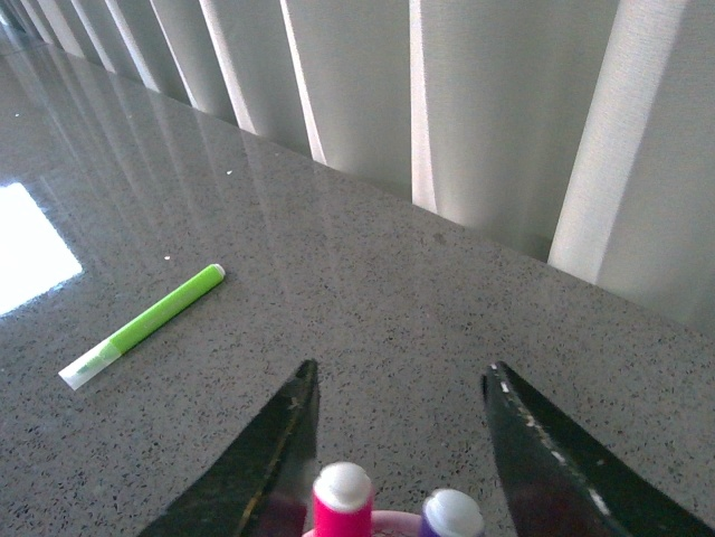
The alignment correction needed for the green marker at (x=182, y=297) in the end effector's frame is 14.6 cm left and 11.9 cm down.
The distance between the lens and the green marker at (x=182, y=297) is 34.6 cm.
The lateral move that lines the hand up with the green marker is 14.6 cm left.
